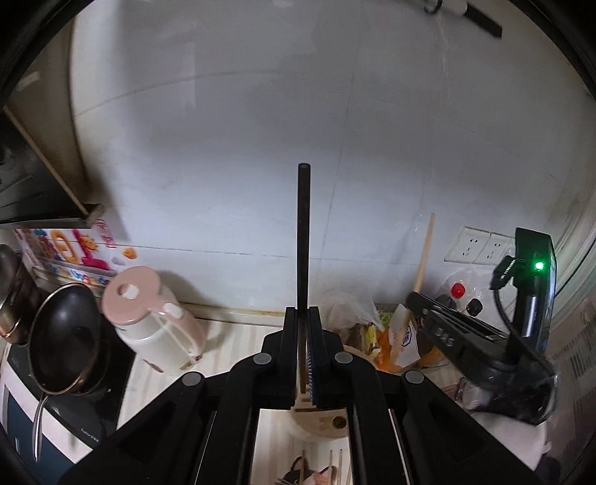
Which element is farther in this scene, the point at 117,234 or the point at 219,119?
the point at 117,234

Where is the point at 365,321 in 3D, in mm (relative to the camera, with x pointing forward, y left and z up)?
(416, -126, -133)

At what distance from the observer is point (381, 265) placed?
41.8 cm

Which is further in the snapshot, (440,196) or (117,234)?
(117,234)

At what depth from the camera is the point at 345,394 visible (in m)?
0.067

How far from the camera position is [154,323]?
30.9 centimetres

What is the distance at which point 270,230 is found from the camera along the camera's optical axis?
1.195ft

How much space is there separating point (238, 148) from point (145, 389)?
540 mm

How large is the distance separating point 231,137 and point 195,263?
26.5 centimetres

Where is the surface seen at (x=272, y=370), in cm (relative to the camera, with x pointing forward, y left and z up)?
(7.5, 1.0, -4.3)

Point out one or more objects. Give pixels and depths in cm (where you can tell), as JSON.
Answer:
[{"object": "pink-lidded jug", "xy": [153, 321], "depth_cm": 30.6}, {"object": "pale utensil holder", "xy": [317, 418], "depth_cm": 24.0}, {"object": "dark chopstick", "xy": [303, 239]}, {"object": "black pan", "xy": [63, 340]}]

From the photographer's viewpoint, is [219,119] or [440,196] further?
[440,196]

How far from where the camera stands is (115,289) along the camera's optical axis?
303 mm

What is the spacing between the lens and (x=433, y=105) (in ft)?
0.700

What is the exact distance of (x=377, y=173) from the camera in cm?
29.3

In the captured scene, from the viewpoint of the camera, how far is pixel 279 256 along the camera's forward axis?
0.405m

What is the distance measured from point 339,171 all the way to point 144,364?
1.934ft

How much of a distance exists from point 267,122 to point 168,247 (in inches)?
11.70
